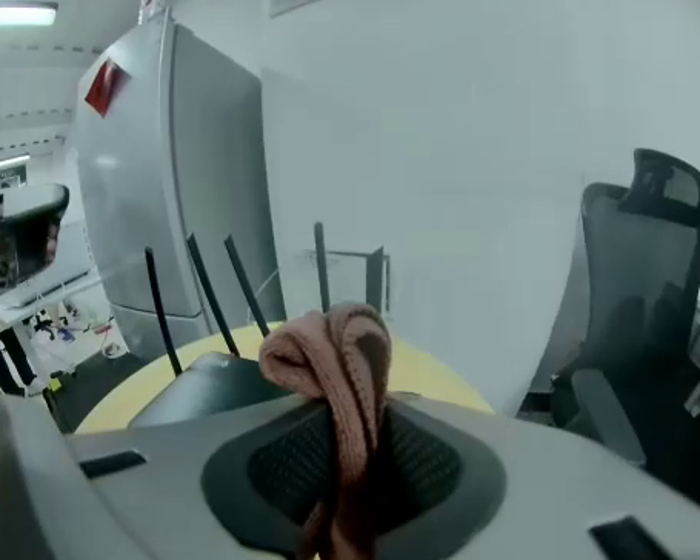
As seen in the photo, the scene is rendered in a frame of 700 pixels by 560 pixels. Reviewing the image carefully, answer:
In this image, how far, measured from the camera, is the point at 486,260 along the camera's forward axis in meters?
0.560

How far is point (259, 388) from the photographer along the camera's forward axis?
0.267 meters

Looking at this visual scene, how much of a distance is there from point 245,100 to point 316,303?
0.818 metres

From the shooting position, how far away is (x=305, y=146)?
2.016 feet

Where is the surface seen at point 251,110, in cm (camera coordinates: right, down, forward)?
(-39.4, -66.6, 75.0)

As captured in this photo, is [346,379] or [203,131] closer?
[346,379]

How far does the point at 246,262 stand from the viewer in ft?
2.797

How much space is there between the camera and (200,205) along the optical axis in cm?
58.7

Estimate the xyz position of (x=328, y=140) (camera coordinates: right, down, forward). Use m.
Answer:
(-0.062, -0.388, 0.585)

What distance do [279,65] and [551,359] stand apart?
5.038 feet

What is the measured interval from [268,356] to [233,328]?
2.598 ft

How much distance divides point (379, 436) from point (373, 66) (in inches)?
28.58

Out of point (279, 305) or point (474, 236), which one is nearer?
point (474, 236)

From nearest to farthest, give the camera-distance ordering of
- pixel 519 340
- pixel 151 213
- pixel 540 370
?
1. pixel 151 213
2. pixel 519 340
3. pixel 540 370

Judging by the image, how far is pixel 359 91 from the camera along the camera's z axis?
1.656 feet

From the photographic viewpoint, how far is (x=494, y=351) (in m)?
0.645

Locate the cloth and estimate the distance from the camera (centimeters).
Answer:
[339,377], 8.8 centimeters

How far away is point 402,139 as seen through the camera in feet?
1.710
